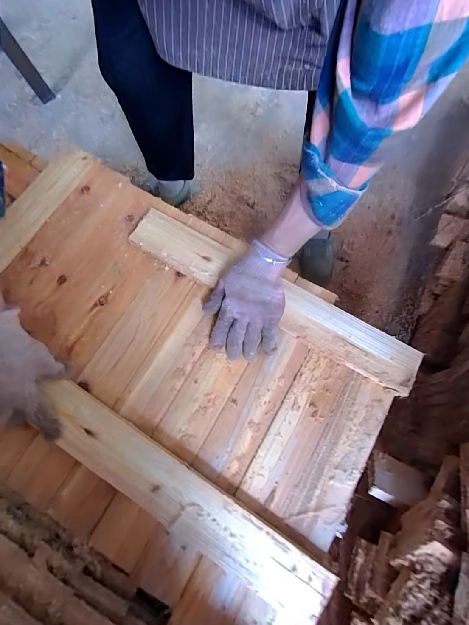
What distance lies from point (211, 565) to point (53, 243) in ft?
1.829

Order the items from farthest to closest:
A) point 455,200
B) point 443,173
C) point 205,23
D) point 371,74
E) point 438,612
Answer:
point 443,173 → point 455,200 → point 205,23 → point 438,612 → point 371,74

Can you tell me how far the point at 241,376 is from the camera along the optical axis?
0.427m

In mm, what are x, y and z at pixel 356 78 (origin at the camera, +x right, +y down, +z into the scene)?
(93, -176, 227)

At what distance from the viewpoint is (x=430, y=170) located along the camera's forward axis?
918 mm

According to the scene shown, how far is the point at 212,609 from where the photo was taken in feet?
1.089

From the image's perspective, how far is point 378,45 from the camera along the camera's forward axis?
0.202 metres

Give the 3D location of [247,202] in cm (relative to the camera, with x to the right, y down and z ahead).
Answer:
(4.2, -34.6, 93.3)

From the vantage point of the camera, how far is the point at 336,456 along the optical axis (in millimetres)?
390

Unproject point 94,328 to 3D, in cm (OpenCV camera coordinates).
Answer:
(-22.7, 3.0, 45.2)

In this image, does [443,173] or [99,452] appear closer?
[99,452]

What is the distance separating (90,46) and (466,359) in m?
1.587

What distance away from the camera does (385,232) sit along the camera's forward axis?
2.983ft

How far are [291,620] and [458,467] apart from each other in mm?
292

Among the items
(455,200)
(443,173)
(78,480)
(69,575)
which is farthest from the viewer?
(443,173)

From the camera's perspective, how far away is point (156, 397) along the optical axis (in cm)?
41.9

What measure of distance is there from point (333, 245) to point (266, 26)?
1.776 feet

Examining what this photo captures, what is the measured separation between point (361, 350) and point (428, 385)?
0.203 m

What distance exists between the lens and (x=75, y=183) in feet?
1.766

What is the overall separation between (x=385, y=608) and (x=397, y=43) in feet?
1.752

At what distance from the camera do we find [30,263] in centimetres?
48.9

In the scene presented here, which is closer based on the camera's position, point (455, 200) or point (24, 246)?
point (24, 246)
